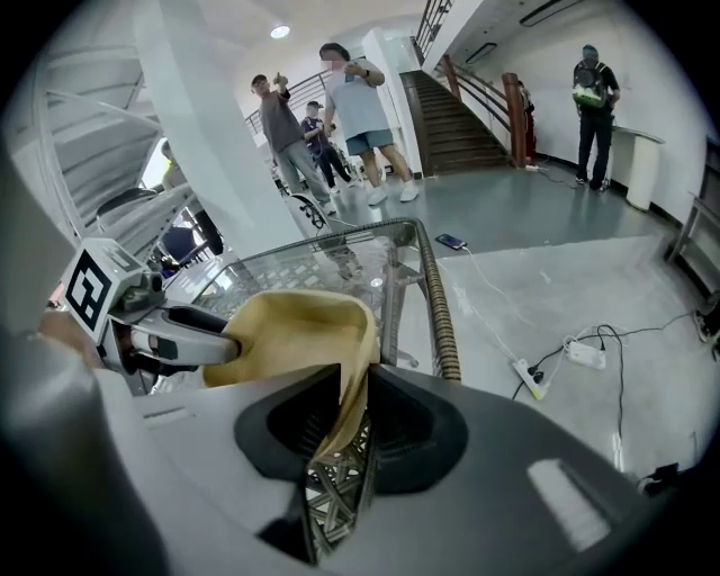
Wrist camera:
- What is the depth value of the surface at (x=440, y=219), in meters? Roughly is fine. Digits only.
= 1.0
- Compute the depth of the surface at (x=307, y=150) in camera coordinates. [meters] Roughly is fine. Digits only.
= 1.5
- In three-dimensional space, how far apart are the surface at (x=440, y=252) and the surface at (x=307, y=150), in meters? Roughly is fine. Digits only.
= 1.7
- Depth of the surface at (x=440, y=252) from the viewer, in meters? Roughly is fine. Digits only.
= 0.7
